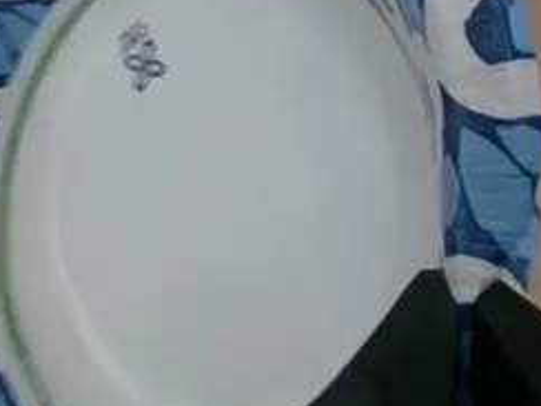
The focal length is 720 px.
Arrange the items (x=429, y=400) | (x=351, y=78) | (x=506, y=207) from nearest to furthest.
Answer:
1. (x=429, y=400)
2. (x=506, y=207)
3. (x=351, y=78)

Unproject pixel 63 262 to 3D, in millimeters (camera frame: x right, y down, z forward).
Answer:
(-43, 13, 160)

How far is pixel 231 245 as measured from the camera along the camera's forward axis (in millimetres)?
145

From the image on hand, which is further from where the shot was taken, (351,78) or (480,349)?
(351,78)

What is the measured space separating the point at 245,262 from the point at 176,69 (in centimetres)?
4.2

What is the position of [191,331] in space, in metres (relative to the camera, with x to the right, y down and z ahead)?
(-0.015, 0.026, 0.148)

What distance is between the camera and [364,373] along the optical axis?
72 millimetres

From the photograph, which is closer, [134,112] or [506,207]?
[506,207]

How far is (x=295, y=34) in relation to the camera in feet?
0.453

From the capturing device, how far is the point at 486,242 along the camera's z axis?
0.309 ft

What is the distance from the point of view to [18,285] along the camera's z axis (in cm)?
16.0

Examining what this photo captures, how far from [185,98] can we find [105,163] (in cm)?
2.3

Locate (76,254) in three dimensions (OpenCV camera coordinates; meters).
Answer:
(-0.040, 0.011, 0.158)

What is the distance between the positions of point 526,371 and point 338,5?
0.084 m

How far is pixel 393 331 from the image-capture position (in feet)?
0.270

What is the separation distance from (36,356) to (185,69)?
67 millimetres

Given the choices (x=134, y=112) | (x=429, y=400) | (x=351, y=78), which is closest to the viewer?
(x=429, y=400)

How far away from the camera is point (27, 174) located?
0.531ft

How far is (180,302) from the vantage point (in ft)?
0.488

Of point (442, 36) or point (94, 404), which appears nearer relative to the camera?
point (442, 36)

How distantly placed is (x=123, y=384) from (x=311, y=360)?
42 mm

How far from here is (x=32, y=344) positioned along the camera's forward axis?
0.158 meters
